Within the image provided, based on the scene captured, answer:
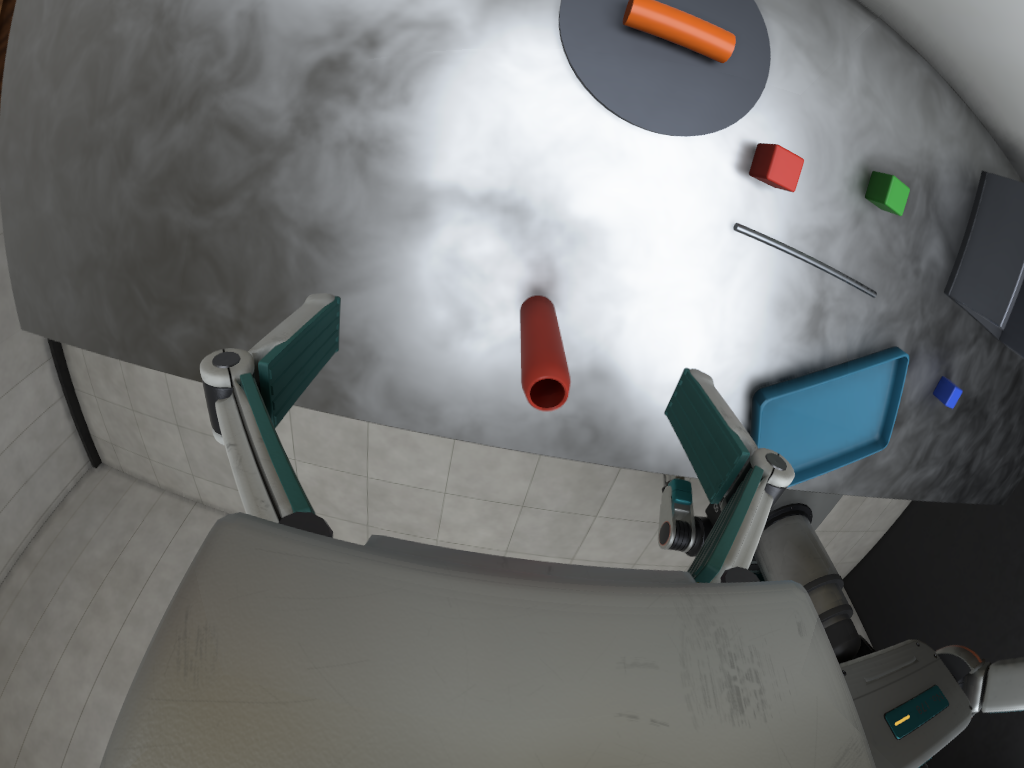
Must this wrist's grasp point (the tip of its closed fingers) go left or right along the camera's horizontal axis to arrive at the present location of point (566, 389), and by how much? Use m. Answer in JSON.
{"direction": "right", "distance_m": 0.025}

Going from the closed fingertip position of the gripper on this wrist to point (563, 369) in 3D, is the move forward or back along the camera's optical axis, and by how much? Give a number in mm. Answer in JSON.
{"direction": "forward", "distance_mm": 28}

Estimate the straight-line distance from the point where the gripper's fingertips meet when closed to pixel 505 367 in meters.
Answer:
0.139

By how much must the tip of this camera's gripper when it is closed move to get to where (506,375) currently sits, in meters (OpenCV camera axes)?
(-0.005, 0.005, 0.142)

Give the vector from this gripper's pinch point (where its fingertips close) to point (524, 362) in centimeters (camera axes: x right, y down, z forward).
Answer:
(0.6, 0.1, 4.0)

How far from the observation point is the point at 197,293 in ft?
0.908

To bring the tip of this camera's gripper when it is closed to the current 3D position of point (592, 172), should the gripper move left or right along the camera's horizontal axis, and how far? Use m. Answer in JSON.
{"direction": "right", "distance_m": 0.049}

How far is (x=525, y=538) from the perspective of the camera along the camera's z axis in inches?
66.33

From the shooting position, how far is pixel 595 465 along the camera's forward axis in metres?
1.475

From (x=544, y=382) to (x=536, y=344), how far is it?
2.2 centimetres

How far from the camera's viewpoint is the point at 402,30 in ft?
0.627

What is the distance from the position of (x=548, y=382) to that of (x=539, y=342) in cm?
2.2

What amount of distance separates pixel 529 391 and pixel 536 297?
0.102 metres

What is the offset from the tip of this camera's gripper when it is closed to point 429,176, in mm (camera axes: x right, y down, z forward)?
(-52, -118, 69)

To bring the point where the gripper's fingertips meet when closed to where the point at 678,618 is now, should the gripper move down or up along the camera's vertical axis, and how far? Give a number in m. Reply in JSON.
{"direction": "down", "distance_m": 0.043}

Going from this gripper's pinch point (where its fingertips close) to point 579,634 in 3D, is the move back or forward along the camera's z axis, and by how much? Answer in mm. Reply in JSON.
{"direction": "back", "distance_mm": 127}

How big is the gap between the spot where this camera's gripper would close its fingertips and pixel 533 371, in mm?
28

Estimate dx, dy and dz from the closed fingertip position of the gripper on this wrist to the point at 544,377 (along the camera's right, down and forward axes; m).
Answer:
(0.014, 0.008, 0.021)

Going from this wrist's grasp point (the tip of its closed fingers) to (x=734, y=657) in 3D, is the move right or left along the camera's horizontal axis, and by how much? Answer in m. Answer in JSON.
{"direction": "right", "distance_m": 0.030}

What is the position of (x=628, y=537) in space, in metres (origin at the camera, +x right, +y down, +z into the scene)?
(0.494, 0.651, 1.688)
